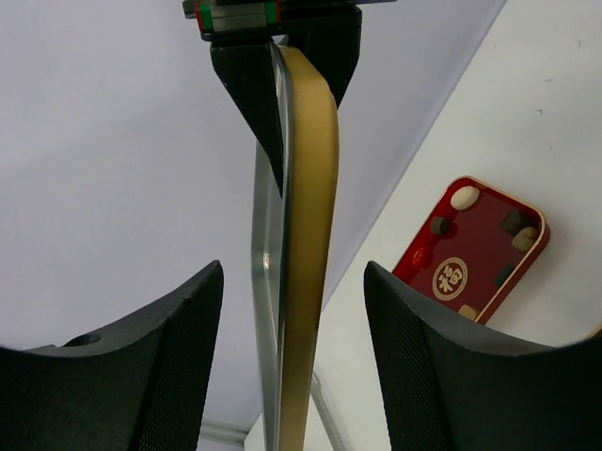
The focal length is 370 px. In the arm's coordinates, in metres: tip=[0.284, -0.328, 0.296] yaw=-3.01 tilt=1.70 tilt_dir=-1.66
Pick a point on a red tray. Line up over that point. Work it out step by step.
Red tray: pixel (467, 268)
Spot straight below the gripper: right of the picture
Gap right in the picture ≈ -0.062 m
Gap up in the picture ≈ 0.211 m
Picture right, in the arm's axes = (cos(yaw), sin(yaw)) = (cos(-3.01), sin(-3.01)) = (-0.991, -0.131)
Picture up, in the arm's axes = (-sin(yaw), cos(yaw)) = (0.131, -0.991)
Move = gap right · picture right + gap up · picture up = -0.062 · (-0.991, -0.131) + 0.211 · (0.131, -0.991) = (0.089, -0.201) m
Target = tip + move = (0.284, -0.328) + (0.089, -0.201) = (0.373, -0.529) m
Distance to move = √(0.089² + (-0.201)²) = 0.220 m
Lined up before the move (within 0.02 m)? 0.220 ≥ 0.02, so no
